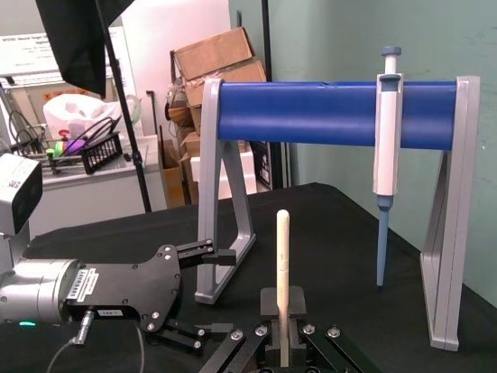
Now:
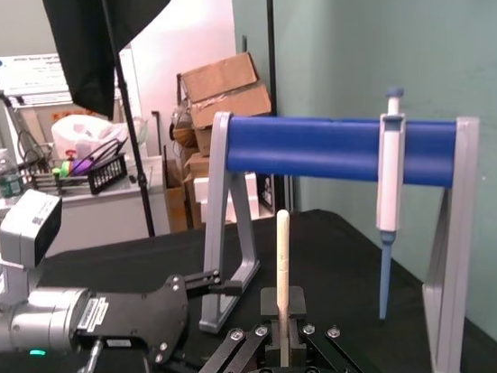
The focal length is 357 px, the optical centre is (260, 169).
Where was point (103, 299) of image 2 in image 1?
[93, 270]
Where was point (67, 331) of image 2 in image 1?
[56, 302]
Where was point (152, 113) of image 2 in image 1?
[147, 93]
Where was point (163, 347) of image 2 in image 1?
[155, 315]
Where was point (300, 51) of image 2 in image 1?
[296, 23]
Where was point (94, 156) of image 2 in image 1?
[87, 135]
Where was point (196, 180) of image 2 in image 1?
[192, 159]
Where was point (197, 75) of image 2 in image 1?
[190, 51]
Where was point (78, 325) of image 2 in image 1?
[68, 295]
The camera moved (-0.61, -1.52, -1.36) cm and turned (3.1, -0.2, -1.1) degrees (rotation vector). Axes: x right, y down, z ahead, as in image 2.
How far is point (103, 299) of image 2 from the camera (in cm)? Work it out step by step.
Match in image 1: (93, 270)
Lens distortion: small
Without the rotation = (93, 270) rotated by (-3.1, 0.2, 1.1) degrees = (90, 288)
Parallax in x = 90 - 103 = -13 px
Pixels from centre = 90 - 260 = -170 px
Depth = (focal length * move right - pixels from centre * move ahead) / parallax = (357 * (-0.61) - (-170) * (-1.36)) / (-13) = (-217.77 - 231.2) / (-13) = -448.97 / (-13) = 34.5 cm
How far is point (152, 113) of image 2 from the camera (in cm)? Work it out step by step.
Match in image 1: (147, 93)
Lens distortion: small
Without the rotation = (147, 93) rotated by (-3.1, 0.2, 1.1) degrees = (151, 111)
Parallax in y = 111 - 113 = -2 px, too small to triangulate
Depth ~ 260.5 cm
